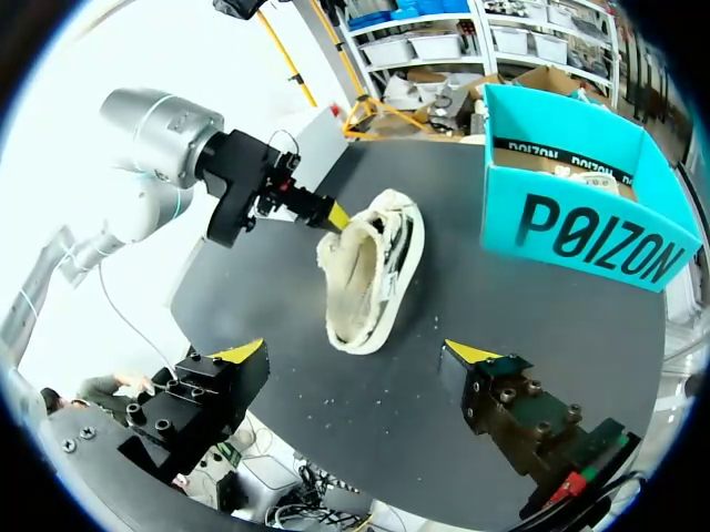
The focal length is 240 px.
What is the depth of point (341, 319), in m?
0.305
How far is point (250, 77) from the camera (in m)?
1.232
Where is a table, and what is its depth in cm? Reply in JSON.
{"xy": [357, 390], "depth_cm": 28.3}
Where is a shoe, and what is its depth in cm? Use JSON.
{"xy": [384, 299], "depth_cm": 28.9}
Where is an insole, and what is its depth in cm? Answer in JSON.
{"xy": [352, 266], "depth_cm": 32.0}
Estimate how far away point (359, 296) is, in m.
0.325
